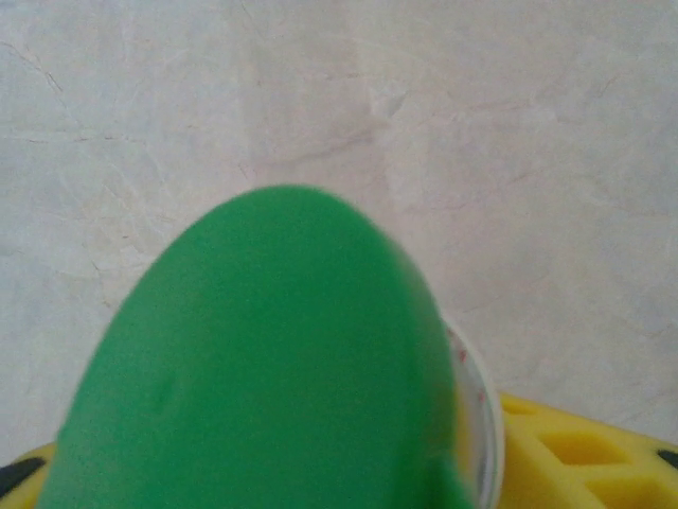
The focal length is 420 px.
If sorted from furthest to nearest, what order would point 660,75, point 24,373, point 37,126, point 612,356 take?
point 37,126 → point 24,373 → point 660,75 → point 612,356

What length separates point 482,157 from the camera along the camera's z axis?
0.157m

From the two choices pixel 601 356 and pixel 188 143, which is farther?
pixel 188 143

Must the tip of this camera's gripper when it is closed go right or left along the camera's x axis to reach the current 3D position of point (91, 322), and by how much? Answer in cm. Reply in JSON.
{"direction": "left", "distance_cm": 10.3}

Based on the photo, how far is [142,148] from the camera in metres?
0.194

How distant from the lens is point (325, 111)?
0.178 meters

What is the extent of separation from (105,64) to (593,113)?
231mm

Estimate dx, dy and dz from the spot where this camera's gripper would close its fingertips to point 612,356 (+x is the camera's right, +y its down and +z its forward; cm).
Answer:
(8.6, -0.4, 3.6)

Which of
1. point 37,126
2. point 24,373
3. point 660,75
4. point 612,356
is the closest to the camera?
point 612,356

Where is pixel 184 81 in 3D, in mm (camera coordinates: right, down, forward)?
(-72, -85, 201)

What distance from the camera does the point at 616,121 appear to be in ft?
0.493

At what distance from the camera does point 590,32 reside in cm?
16.3

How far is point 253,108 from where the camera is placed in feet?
0.614

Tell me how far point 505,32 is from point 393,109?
5.7cm

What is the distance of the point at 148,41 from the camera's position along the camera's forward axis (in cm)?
21.4

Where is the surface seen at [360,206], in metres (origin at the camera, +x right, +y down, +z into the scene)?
(0.010, -0.019, 0.162)

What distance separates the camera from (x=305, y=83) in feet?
0.606

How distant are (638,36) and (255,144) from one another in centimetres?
15.6

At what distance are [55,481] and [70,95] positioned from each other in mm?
219

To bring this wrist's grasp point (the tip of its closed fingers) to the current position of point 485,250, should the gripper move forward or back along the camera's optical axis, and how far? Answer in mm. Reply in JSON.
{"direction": "forward", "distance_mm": 54}

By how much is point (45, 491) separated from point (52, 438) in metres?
0.134

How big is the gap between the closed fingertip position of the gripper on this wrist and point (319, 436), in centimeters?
4.5

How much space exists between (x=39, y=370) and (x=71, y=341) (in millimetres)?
17

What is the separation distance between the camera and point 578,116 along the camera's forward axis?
15.4 cm

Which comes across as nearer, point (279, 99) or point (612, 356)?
point (612, 356)

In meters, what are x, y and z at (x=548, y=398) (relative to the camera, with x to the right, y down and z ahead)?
(0.067, 0.045, 0.129)
